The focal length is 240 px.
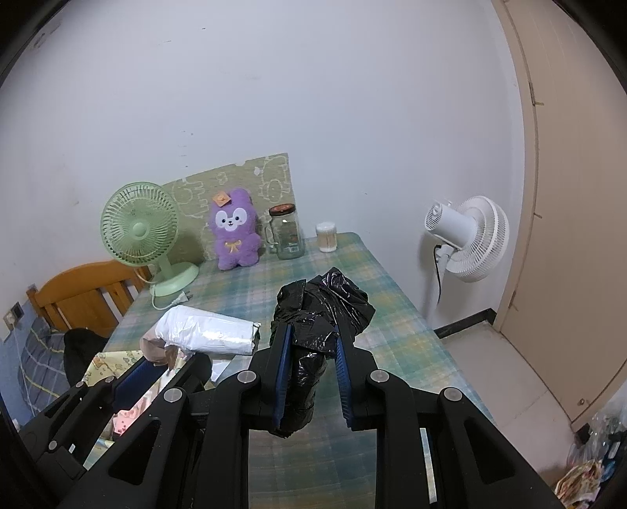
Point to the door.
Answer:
(568, 195)

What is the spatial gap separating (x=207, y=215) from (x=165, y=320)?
639mm

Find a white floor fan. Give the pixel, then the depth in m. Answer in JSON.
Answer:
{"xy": [466, 239], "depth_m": 0.625}

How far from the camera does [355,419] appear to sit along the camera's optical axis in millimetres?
64

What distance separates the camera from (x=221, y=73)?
483 millimetres

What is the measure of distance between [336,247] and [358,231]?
155mm

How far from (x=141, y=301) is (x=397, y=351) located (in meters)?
0.68

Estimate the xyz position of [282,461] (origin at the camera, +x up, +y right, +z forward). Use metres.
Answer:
(-0.224, -0.034, 0.215)

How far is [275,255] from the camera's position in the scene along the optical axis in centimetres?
70.3

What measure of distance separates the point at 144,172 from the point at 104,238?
0.27 m

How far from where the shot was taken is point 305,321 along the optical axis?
4.75 inches

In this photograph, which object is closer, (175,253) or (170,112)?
(170,112)

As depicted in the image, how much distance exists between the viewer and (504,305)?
101.9 centimetres

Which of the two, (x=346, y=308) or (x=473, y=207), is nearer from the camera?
(x=346, y=308)

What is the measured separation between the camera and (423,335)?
0.35 m

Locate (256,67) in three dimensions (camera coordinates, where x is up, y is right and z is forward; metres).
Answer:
(0.577, -0.157, 0.492)

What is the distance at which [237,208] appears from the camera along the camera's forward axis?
63.5 cm

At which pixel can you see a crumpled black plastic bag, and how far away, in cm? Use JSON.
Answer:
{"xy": [321, 309], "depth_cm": 13.2}

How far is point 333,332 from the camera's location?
0.11 metres
